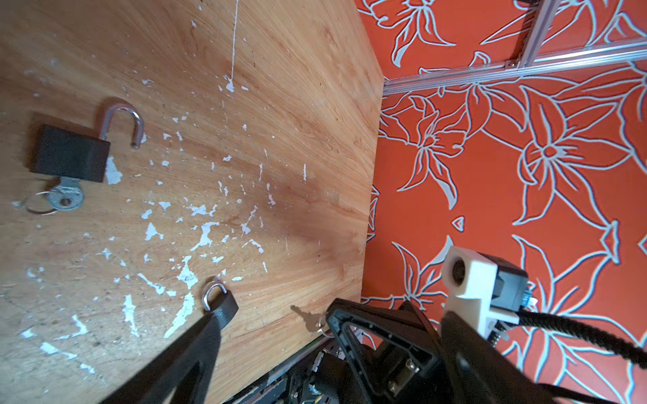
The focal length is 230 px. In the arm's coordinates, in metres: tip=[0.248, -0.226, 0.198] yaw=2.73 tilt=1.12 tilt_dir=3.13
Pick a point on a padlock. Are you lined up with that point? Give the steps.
Padlock: pixel (70, 155)
Spot straight below the gripper: (117, 250)
Offset right in the picture ≈ -0.022 m
Offset up in the picture ≈ 0.069 m
Picture right, in the arm's axes = (cos(yaw), sin(yaw)) = (cos(2.73), sin(2.73)) = (-0.916, 0.400)
Picture up, in the arm's axes = (-sin(yaw), cos(yaw)) = (-0.400, -0.916)
Move = offset right × picture right + offset up × picture up = -0.022 × (-0.916, 0.400) + 0.069 × (-0.400, -0.916) = (-0.007, -0.072) m
Target = tip + move = (0.248, -0.226) + (-0.007, -0.072) = (0.241, -0.298) m
Length of the move = √((-0.007)² + (-0.072)²) = 0.072 m
Lined up (within 0.02 m)? 0.072 ≥ 0.02, so no
